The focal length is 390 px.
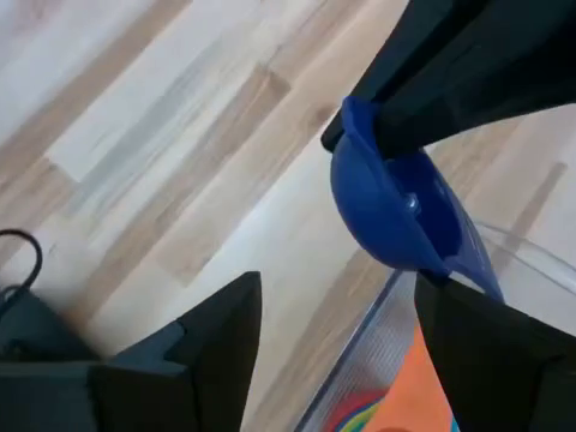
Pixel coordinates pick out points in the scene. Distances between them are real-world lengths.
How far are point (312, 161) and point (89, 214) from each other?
19.5 centimetres

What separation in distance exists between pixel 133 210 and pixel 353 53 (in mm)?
239

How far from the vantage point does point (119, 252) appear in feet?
1.07

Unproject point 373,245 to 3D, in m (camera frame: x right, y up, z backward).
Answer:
(0.023, -0.008, -0.103)

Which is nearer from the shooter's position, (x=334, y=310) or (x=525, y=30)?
(x=525, y=30)

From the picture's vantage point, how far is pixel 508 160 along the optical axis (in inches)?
12.84

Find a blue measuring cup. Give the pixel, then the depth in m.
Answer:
(397, 216), 0.096 m

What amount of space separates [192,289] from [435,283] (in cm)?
25.6

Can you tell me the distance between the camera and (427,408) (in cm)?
22.4

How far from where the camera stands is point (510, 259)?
0.31 m

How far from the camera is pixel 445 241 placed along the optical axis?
11.8 cm

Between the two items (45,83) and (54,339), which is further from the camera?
(45,83)

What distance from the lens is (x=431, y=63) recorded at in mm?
106

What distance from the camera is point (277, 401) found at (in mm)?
298

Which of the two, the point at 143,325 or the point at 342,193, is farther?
the point at 143,325

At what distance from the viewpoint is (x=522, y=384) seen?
2.39 inches

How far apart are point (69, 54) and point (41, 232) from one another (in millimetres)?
167

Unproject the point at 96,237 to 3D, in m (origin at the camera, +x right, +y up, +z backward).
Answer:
(-0.160, -0.018, -0.331)
